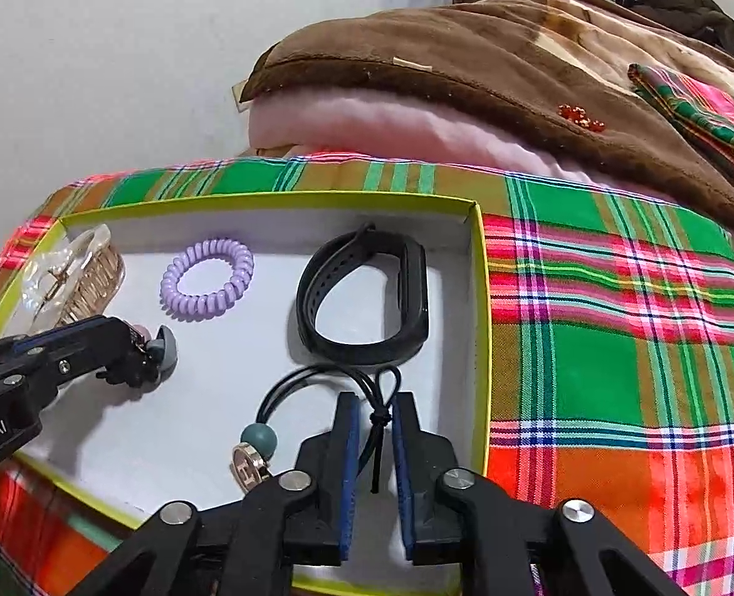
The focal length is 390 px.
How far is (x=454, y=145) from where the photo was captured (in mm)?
316

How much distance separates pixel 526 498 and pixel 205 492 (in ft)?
0.39

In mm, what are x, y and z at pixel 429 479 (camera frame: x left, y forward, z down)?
(-14, 81, 42)

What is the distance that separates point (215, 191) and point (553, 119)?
29.8 centimetres

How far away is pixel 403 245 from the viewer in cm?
16.9

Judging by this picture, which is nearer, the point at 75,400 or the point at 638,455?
the point at 638,455

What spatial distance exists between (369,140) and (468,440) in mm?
303

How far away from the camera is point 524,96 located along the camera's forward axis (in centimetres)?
33.3

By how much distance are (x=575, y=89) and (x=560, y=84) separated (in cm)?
2.5

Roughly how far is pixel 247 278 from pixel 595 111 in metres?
0.41

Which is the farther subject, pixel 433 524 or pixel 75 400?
pixel 75 400

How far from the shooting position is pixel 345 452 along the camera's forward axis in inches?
3.48

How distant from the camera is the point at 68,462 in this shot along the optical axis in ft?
0.44

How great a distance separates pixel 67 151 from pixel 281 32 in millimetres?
744

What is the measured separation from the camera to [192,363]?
0.532 ft

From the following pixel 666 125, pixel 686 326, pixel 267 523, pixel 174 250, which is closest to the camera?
pixel 267 523

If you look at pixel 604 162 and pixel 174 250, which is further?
pixel 604 162

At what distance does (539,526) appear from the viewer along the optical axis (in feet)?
0.21

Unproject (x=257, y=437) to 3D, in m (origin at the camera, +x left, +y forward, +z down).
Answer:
(0.039, 0.126, 0.049)

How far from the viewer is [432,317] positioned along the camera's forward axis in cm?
16.3

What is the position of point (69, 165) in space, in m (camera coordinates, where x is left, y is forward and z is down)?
(0.702, 0.670, -0.317)

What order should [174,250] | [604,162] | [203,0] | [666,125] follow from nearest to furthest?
[174,250] → [604,162] → [666,125] → [203,0]

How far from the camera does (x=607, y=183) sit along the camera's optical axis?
28.2cm
